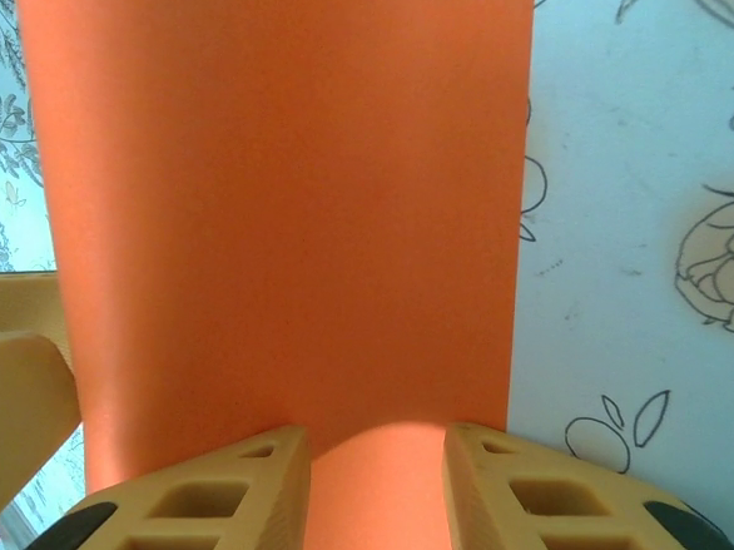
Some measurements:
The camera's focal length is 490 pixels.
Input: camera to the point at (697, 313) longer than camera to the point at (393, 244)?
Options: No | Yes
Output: No
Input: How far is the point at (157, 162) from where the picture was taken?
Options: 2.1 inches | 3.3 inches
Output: 3.3 inches
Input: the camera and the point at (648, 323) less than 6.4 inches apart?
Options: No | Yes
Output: Yes
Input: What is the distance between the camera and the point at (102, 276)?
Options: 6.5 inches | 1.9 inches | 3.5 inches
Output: 3.5 inches
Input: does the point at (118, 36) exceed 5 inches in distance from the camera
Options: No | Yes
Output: No
